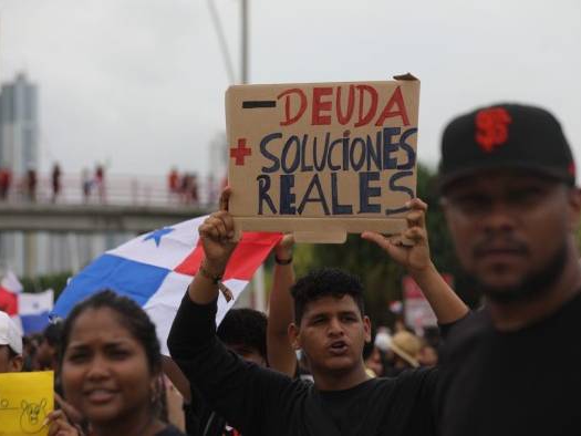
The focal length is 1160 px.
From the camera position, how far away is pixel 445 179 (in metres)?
2.48

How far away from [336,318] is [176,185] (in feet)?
122

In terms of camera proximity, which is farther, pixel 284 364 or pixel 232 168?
pixel 284 364

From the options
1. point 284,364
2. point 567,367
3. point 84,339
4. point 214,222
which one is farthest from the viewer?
point 284,364

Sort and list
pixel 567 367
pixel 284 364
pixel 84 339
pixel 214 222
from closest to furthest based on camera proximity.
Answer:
1. pixel 567 367
2. pixel 84 339
3. pixel 214 222
4. pixel 284 364

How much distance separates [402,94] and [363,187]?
364mm

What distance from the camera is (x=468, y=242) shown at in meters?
2.42

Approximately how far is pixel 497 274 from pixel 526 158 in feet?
0.81

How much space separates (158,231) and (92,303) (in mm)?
3390

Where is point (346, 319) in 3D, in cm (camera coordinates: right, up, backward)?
(21, -38, -430)

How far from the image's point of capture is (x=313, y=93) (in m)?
4.25

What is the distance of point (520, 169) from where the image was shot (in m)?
2.38

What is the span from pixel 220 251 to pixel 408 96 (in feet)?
2.88

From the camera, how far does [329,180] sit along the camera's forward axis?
424 cm

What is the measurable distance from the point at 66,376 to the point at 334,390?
128cm

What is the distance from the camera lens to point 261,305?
20417mm

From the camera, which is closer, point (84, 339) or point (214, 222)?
point (84, 339)

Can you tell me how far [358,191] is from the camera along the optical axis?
420 cm

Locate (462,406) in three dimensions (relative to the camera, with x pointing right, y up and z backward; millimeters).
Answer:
(373, -410, -2519)

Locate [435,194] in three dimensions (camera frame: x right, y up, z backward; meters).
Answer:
(0.32, 0.05, -2.56)

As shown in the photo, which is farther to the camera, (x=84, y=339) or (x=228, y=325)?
(x=228, y=325)

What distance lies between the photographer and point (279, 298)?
16.8ft

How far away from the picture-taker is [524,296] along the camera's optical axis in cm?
237
